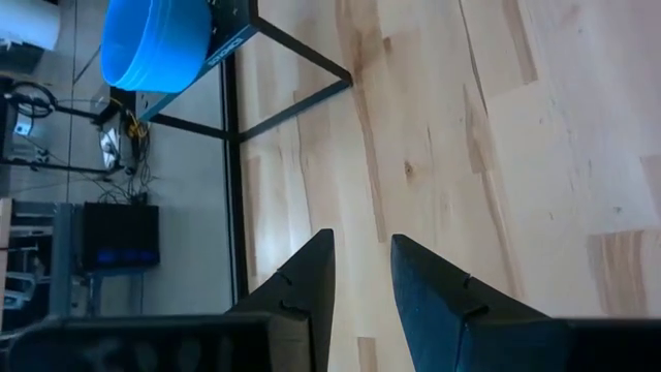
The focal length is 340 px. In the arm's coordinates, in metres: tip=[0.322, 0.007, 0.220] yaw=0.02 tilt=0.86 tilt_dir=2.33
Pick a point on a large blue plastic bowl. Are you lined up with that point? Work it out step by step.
Large blue plastic bowl: pixel (157, 31)
Where the gripper would land if lowered vertically: (510, 262)
Offset right in the image ≈ -0.189 m
Offset up in the image ≈ 0.180 m
Image right, in the arm's axes = (cos(yaw), sin(yaw)) = (cos(0.02), sin(0.02)) = (1.000, 0.020)
Image up, in the arm's axes = (-sin(yaw), cos(yaw)) = (-0.020, 1.000)
Move = offset right × image right + offset up × image up = -0.189 × (1.000, 0.020) + 0.180 × (-0.020, 1.000) = (-0.193, 0.176) m
Target = tip + move = (0.322, 0.007) + (-0.193, 0.176) = (0.129, 0.183) m
Distance to move = √((-0.193)² + 0.176²) = 0.261 m
Lined up (within 0.02 m)? 0.261 ≥ 0.02, so no
